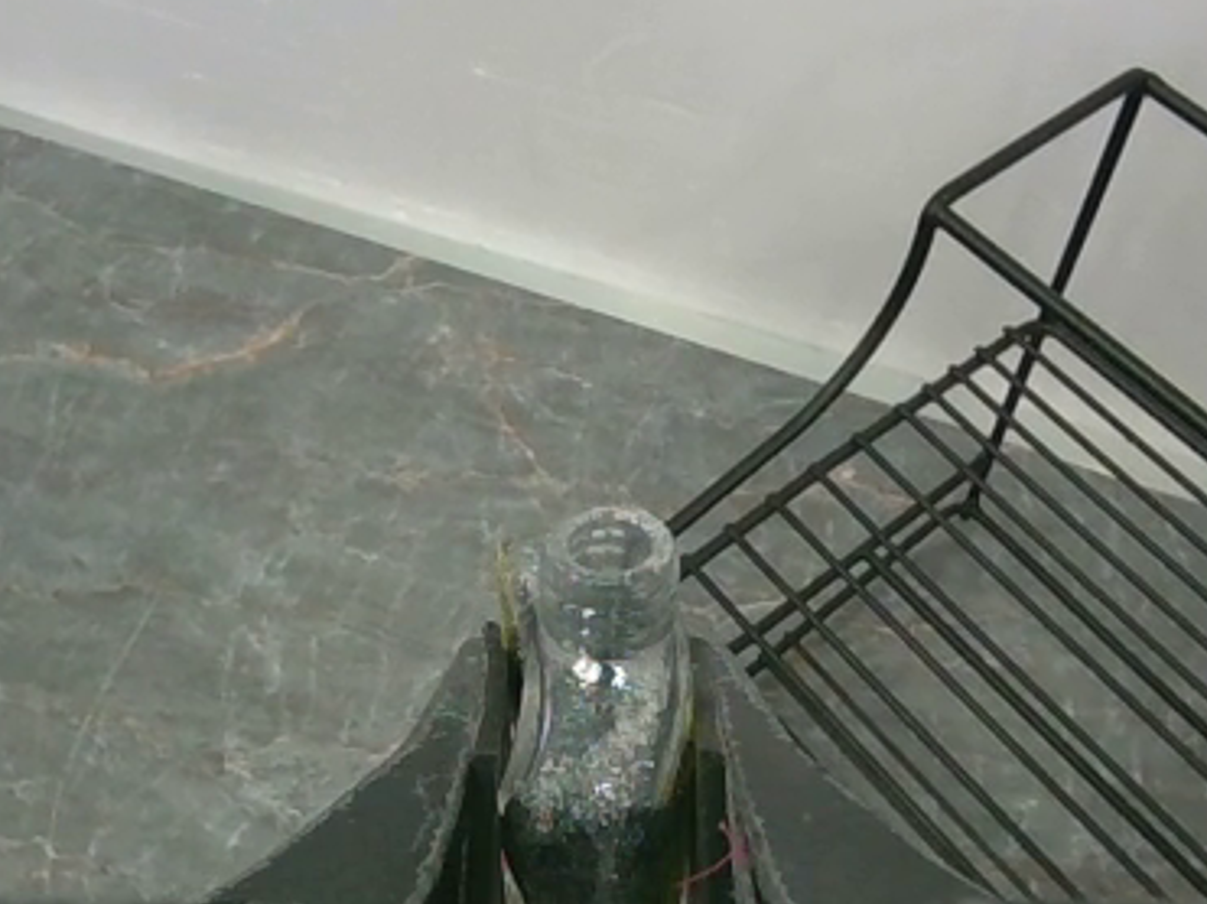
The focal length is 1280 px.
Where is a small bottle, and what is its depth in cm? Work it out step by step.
Pixel: (600, 769)
Opposite edges: (515, 747), (684, 747)
Span in the image = 684 - 515 = 169 px
True span ≈ 1.6 cm
Distance from the camera = focal length · true span / span in the image = 1280 · 1.6 / 169 = 12.1 cm
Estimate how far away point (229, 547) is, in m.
0.561
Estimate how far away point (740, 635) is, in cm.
52.9
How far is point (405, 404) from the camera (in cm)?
59.9
